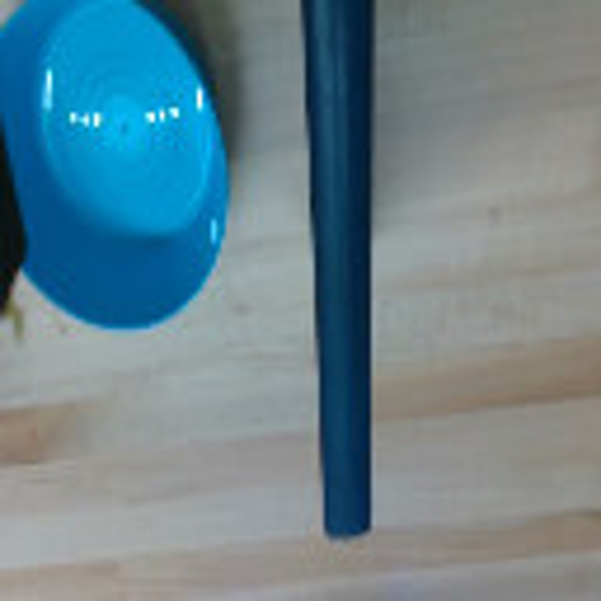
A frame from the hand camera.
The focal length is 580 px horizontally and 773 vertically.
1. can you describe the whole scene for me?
a shiny bright blue bowl or dish sits at the upper left on a light wooden surface with visible grain. a long, dark blue bar-like object comes down from the top edge near the middle. there's also a bit of something black at the left edge.
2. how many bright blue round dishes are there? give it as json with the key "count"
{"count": 1}
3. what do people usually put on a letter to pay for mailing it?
a postage stamp
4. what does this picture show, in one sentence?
a glossy blue dish and a long dark blue bar-shaped object over a pale wood-grain surface.
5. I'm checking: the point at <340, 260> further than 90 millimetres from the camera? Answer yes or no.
Yes.
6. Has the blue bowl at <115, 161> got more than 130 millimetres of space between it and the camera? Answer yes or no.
Yes.
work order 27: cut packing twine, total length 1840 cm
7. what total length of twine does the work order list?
1840 cm
